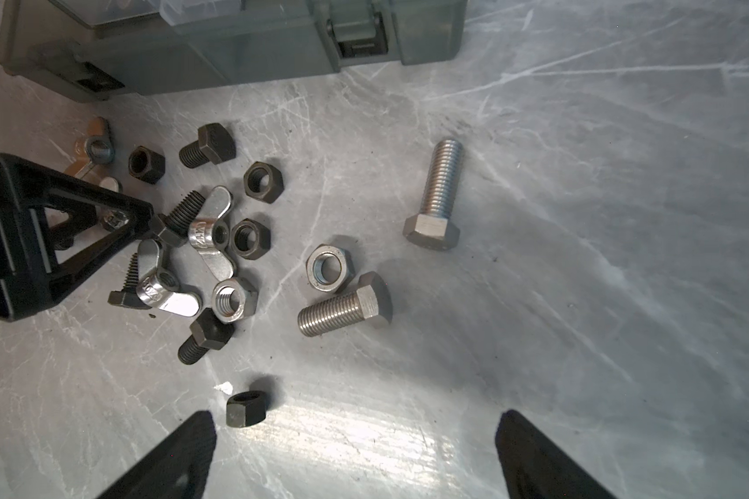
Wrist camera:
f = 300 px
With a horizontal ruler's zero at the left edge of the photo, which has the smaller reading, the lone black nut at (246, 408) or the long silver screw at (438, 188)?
the lone black nut
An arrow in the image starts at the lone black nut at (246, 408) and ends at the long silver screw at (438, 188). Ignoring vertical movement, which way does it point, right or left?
right
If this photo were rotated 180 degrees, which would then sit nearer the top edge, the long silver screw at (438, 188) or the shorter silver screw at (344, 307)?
the shorter silver screw
